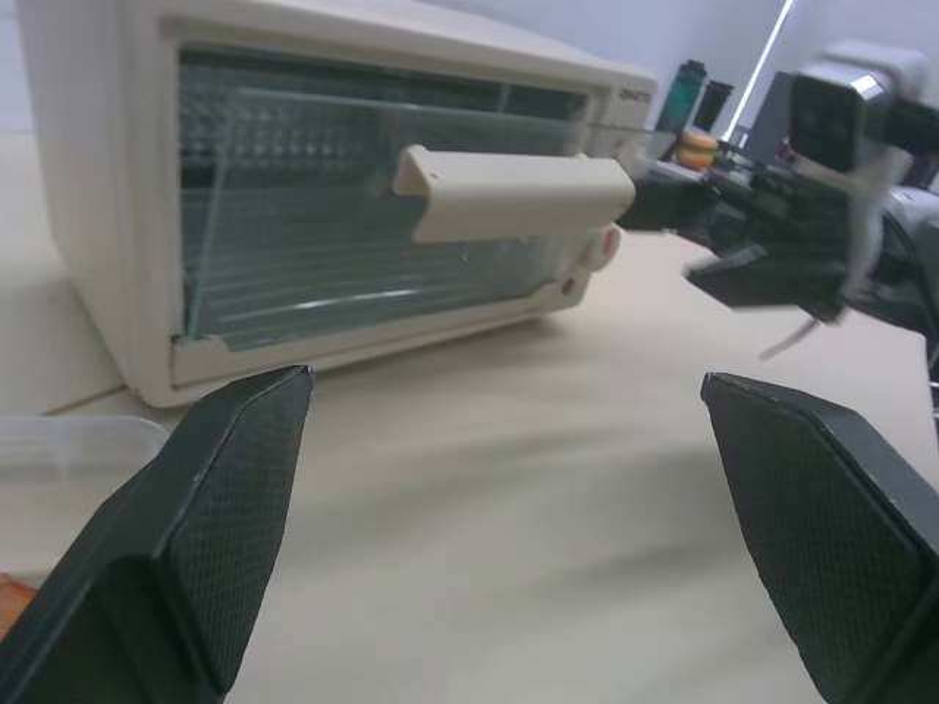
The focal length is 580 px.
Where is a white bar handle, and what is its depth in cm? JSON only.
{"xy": [484, 197], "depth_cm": 23.4}
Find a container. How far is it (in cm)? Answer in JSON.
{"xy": [63, 465], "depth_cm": 22.7}
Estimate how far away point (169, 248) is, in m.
0.219
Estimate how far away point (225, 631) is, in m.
0.067
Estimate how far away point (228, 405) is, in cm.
7.5
